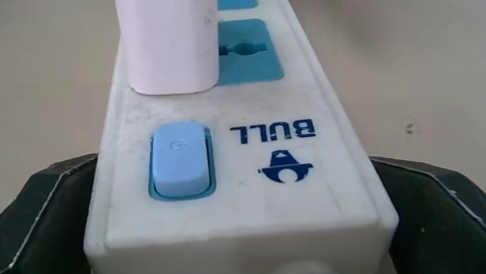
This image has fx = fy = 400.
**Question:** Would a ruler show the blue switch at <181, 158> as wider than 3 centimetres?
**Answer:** no

